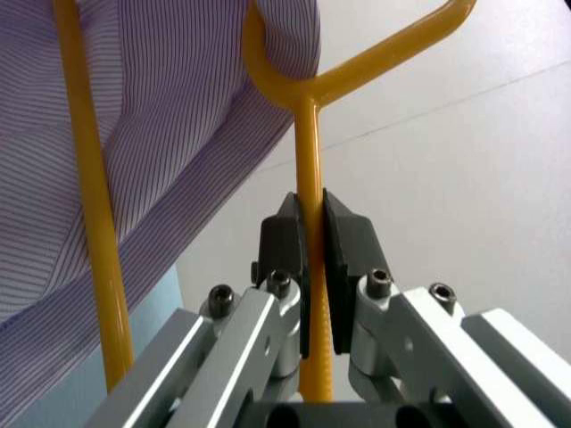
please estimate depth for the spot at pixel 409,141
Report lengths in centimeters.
77.9
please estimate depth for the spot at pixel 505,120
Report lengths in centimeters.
77.9
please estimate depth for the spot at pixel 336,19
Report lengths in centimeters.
86.9
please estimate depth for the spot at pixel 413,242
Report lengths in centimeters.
70.0
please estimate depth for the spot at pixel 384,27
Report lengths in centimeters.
87.4
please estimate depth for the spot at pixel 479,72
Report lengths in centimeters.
80.4
